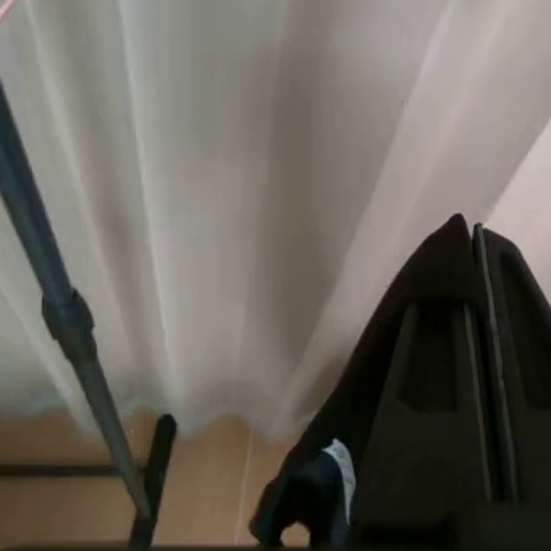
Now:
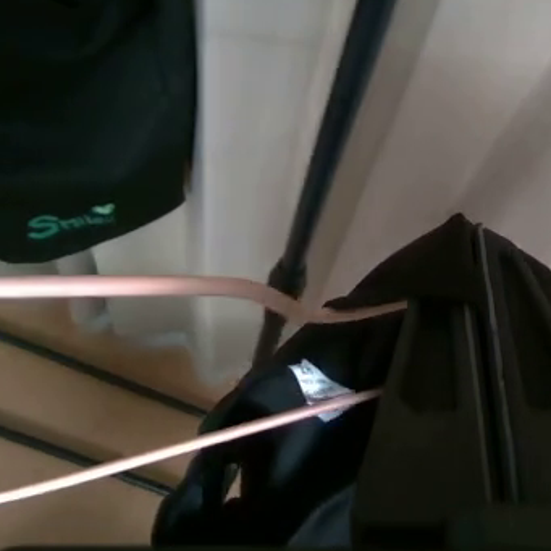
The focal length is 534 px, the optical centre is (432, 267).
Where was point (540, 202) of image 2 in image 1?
[333, 159]
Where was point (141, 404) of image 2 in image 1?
[25, 485]
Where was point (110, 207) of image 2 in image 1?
out of view
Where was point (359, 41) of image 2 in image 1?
out of view
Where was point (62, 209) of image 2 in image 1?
out of view
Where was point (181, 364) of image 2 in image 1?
[61, 429]
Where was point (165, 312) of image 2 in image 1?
[18, 382]
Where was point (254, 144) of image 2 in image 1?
hidden
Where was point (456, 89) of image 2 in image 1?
[199, 65]
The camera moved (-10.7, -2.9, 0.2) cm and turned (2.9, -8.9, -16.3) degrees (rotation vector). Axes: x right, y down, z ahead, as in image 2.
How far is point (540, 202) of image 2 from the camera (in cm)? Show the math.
In image 1: (333, 159)
Lens distortion: small
With the camera's turn undone = (333, 159) rotated by (-2.9, 8.9, 16.3) degrees = (446, 176)
Disparity in x = 446 - 540 = -94 px
Pixels from centre = 446 - 432 = 14 px
Depth = (focal length · move right - pixels from centre · move ahead) / disparity = (534 · (-10.7) - 14 · 0.2) / (-94) = (-5713.8 - 2.8) / (-94) = -5716.6 / (-94) = 60.8 cm
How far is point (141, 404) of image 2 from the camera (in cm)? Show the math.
In image 1: (25, 485)
Lens distortion: too large to triangulate
Depth by eye ≈ 114.0 cm
